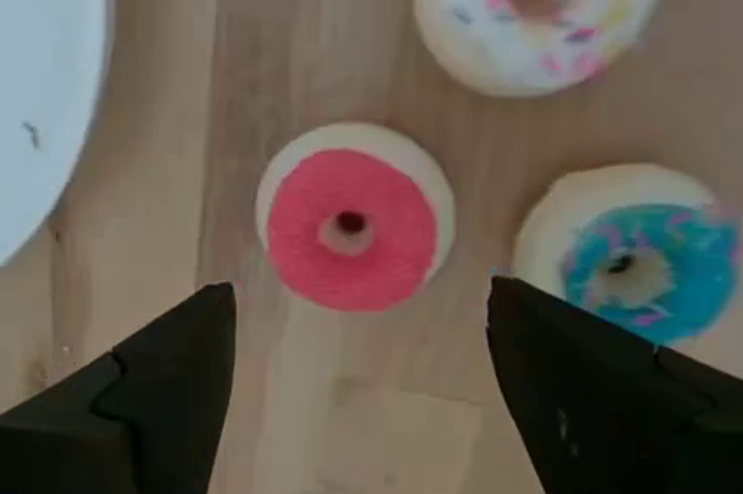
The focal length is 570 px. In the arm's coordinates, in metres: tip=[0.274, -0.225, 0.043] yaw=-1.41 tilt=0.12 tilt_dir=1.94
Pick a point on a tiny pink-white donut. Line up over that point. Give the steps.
Tiny pink-white donut: pixel (356, 204)
Spot straight below the gripper: (360, 224)
Error right in the image ≈ -0.001 m
Error up in the image ≈ 0.007 m
Image right, in the arm's axes = (cos(yaw), sin(yaw)) = (cos(-1.41), sin(-1.41)) = (0.160, -0.987)
Image up, in the arm's axes = (-sin(yaw), cos(yaw)) = (0.987, 0.160)
Move = error right × image right + error up × image up = -0.001 × (0.160, -0.987) + 0.007 × (0.987, 0.160) = (0.007, 0.002) m
Goal = tip + move = (0.274, -0.225) + (0.007, 0.002) = (0.281, -0.223) m
Length of the move = √(0.007² + 0.002²) = 0.007 m
Lined up to begin with (within 0.02 m)? 0.007 < 0.02, so yes
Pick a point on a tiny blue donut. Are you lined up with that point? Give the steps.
Tiny blue donut: pixel (672, 242)
Spot straight below the gripper: (360, 224)
Error right in the image ≈ 0.070 m
Error up in the image ≈ 0.002 m
Image right, in the arm's axes = (cos(yaw), sin(yaw)) = (cos(-1.41), sin(-1.41)) = (0.160, -0.987)
Image up, in the arm's axes = (-sin(yaw), cos(yaw)) = (0.987, 0.160)
Move = error right × image right + error up × image up = 0.070 × (0.160, -0.987) + 0.002 × (0.987, 0.160) = (0.013, -0.069) m
Goal = tip + move = (0.274, -0.225) + (0.013, -0.069) = (0.287, -0.294) m
Length of the move = √(0.013² + (-0.069)²) = 0.070 m
Lined up (within 0.02 m)? 0.070 ≥ 0.02, so no
